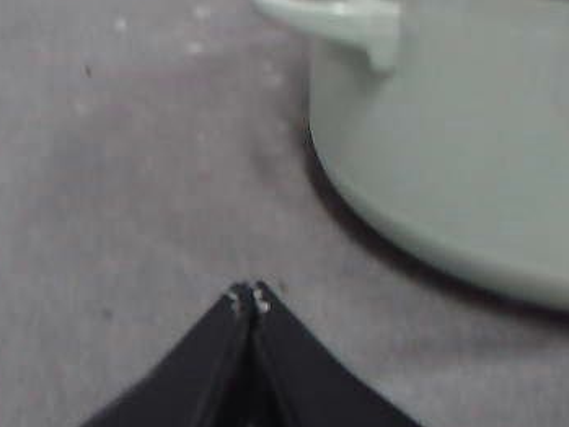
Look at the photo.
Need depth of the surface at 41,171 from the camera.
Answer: 0.398m
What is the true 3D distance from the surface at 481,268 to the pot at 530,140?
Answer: 0.057m
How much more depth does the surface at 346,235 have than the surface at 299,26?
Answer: 0.089m
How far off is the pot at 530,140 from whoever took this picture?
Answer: 0.237m
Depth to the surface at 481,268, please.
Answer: 0.275m
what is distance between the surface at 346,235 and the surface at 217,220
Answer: 0.062m
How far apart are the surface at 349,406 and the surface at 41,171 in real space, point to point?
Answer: 0.342m
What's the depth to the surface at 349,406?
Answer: 0.089m
